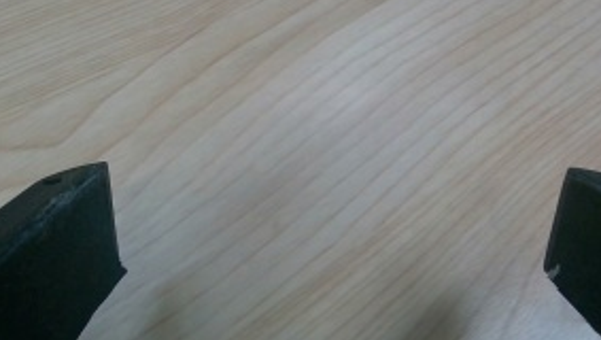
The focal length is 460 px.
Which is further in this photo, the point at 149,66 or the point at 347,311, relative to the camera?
the point at 149,66

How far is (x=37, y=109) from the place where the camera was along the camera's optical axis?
0.135 m

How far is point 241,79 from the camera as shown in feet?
0.474

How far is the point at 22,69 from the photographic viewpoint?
0.463ft

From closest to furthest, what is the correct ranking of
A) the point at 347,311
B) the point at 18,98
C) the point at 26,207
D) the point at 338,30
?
the point at 26,207, the point at 347,311, the point at 18,98, the point at 338,30

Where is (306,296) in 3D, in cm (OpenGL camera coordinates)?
(0.1, -3.2, -11.5)

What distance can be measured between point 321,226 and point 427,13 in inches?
3.51

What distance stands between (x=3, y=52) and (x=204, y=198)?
0.276 ft

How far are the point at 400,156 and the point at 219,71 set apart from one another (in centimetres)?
6.2

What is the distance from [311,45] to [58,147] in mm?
84

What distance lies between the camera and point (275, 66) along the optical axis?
0.485 ft

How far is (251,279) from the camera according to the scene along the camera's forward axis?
4.58 inches

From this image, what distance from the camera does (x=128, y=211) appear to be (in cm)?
12.3

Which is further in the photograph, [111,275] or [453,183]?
[453,183]

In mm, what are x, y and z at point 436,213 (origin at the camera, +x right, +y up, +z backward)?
(37, -12, -128)

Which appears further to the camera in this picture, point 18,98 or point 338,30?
point 338,30

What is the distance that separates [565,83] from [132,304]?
14.7 cm

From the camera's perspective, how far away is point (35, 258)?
0.213 feet

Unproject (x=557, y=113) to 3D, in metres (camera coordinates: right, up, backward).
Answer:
(0.081, 0.018, -0.146)

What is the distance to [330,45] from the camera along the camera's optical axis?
0.503 feet

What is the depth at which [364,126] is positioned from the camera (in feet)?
0.457

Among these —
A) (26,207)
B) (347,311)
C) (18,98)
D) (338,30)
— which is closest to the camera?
(26,207)

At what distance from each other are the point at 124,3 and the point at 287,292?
11.2cm
